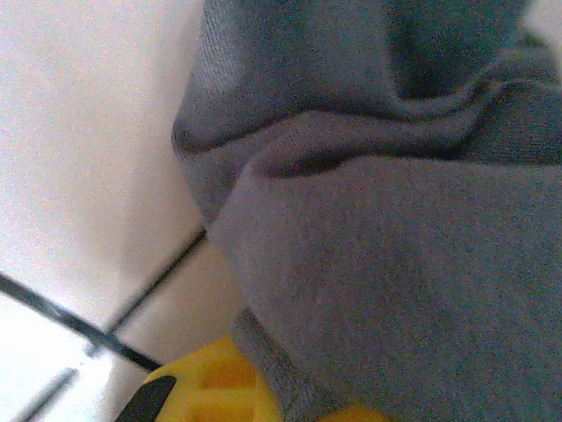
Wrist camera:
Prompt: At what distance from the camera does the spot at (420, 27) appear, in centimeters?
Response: 9.0

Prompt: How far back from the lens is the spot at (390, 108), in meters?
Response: 0.089

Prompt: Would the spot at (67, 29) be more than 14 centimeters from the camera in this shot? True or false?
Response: False

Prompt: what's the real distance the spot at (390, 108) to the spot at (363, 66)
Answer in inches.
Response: 0.5

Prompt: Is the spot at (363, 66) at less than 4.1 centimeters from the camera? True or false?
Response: False

